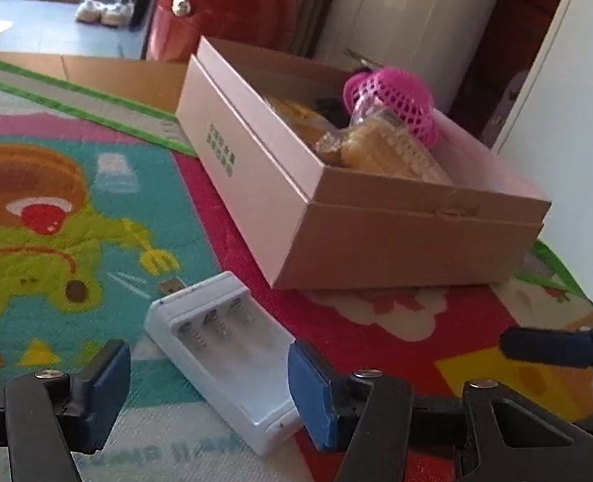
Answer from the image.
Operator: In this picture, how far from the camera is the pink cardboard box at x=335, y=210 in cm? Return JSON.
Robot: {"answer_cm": 24.0}
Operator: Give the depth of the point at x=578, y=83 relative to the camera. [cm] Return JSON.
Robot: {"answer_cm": 77.9}
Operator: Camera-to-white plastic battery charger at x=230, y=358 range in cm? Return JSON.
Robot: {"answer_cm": 20.9}
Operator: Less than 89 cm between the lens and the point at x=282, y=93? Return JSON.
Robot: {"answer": true}
